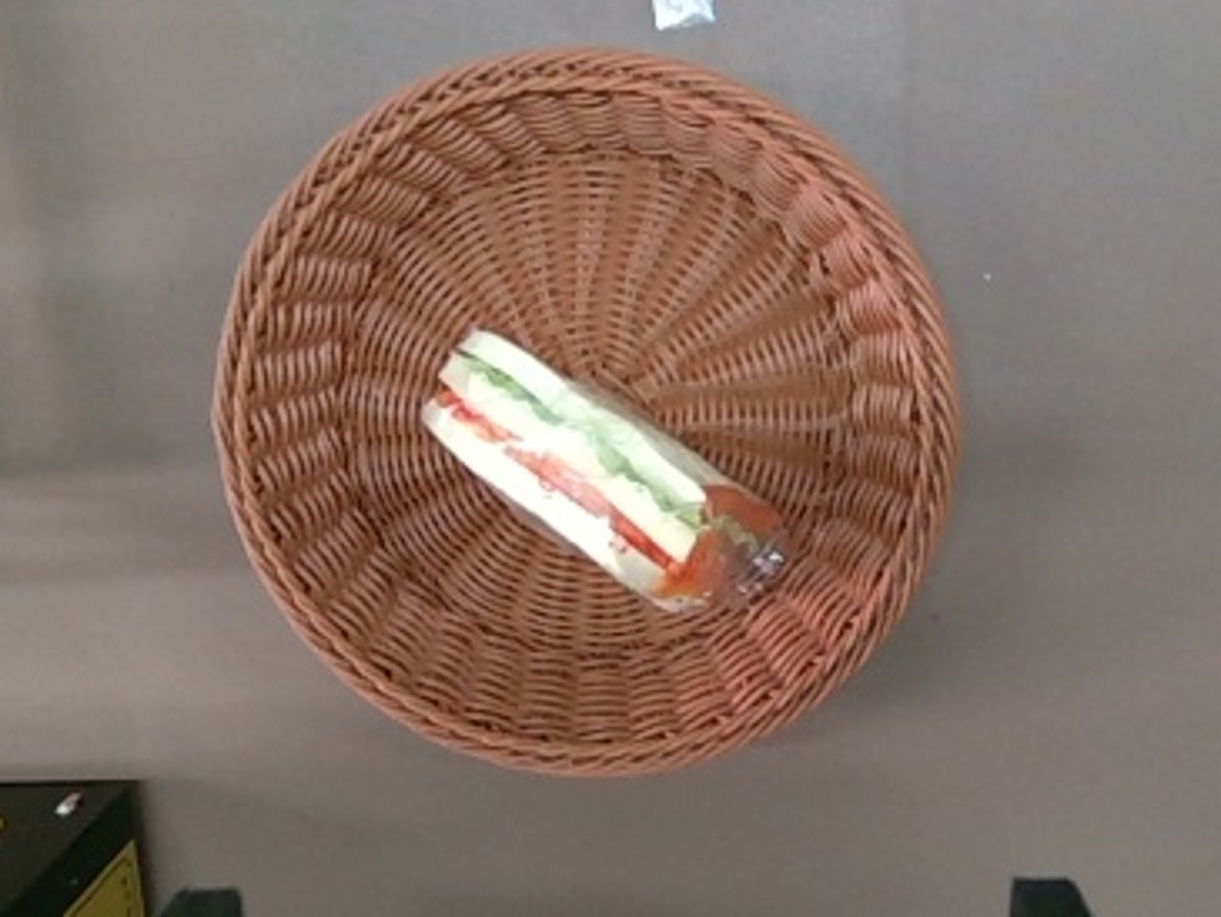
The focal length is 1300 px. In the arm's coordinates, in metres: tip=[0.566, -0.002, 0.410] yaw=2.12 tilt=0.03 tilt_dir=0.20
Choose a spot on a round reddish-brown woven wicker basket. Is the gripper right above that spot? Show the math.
Round reddish-brown woven wicker basket: pixel (620, 209)
Going straight down, the gripper lands at: (692, 369)
Gap right in the image ≈ -0.029 m
Gap up in the image ≈ 0.068 m
Image right, in the arm's axes = (cos(yaw), sin(yaw)) = (cos(2.12), sin(2.12)) = (-0.522, 0.853)
Image up, in the arm's axes = (-sin(yaw), cos(yaw)) = (-0.853, -0.522)
Move = gap right * image right + gap up * image up = -0.029 * (-0.522, 0.853) + 0.068 * (-0.853, -0.522) = (-0.043, -0.060) m
Goal = tip + move = (0.566, -0.002) + (-0.043, -0.060) = (0.523, -0.062) m
Distance to move = sqrt((-0.043)^2 + (-0.060)^2) = 0.074 m
Lined up (within 0.02 m)? 0.074 >= 0.02, so no
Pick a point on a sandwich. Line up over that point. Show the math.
Sandwich: pixel (613, 483)
Going straight down, the gripper lands at: (692, 369)
Gap right in the image ≈ -0.026 m
Gap up in the image ≈ -0.027 m
Image right, in the arm's axes = (cos(yaw), sin(yaw)) = (cos(2.12), sin(2.12)) = (-0.522, 0.853)
Image up, in the arm's axes = (-sin(yaw), cos(yaw)) = (-0.853, -0.522)
Move = gap right * image right + gap up * image up = -0.026 * (-0.522, 0.853) + (-0.027) * (-0.853, -0.522) = (0.037, -0.008) m
Goal = tip + move = (0.566, -0.002) + (0.037, -0.008) = (0.603, -0.010) m
Distance to move = sqrt(0.037^2 + (-0.008)^2) = 0.038 m
Lined up before moving (within 0.02 m)? 0.038 >= 0.02, so no
